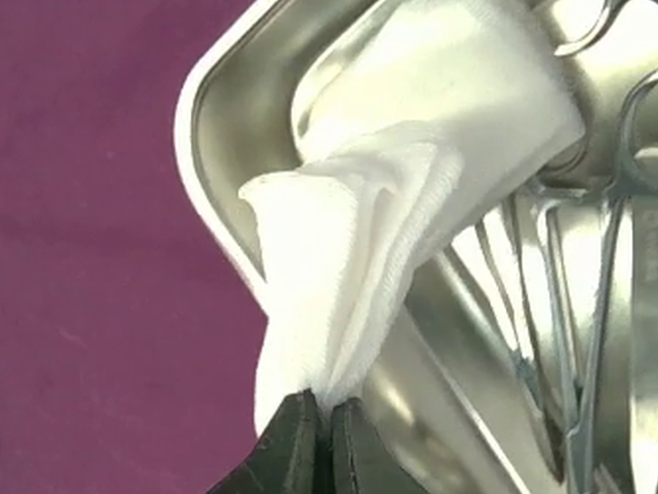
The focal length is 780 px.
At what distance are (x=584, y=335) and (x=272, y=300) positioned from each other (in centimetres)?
10.4

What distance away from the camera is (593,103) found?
197 mm

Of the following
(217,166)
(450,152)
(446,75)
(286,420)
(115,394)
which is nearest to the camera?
(286,420)

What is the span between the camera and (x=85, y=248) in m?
0.307

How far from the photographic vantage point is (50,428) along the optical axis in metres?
0.359

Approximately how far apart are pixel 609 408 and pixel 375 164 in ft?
0.390

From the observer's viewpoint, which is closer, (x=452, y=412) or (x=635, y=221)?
(x=635, y=221)

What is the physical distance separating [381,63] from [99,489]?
256mm

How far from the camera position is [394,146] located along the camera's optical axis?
152 mm

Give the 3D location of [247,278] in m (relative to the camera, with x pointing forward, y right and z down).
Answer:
(0.214, -0.022, 0.009)

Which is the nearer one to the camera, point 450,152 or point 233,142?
point 450,152

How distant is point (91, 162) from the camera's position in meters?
0.290

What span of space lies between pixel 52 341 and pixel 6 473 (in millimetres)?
105

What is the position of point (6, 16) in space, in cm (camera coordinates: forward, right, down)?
(28.8, -11.6, -8.3)

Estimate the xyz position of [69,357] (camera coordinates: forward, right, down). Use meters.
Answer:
(0.334, -0.113, 0.048)

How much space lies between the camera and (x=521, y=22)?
0.185 metres

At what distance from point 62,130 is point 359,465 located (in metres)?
0.227

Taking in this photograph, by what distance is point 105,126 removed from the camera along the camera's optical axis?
0.281 m

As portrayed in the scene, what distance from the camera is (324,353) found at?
138 millimetres

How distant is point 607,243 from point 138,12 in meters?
0.163

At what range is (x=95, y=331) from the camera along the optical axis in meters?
0.320

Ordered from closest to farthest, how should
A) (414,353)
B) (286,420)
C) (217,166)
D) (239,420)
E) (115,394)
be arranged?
(286,420)
(217,166)
(414,353)
(239,420)
(115,394)

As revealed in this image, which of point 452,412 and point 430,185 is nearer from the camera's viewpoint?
point 430,185
